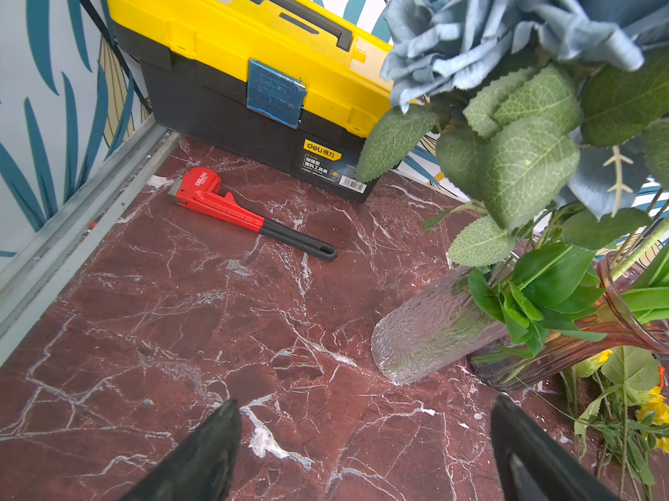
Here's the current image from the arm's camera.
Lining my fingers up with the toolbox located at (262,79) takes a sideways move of twelve centimetres to the left.
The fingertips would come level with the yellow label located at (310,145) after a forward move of thirty-six centimetres.
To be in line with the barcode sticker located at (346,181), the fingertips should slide three centimetres to the left.
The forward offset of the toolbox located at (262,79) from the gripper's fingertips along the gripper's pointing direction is thirty-one centimetres.
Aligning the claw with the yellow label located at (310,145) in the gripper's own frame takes eight centimetres to the left and three centimetres up.
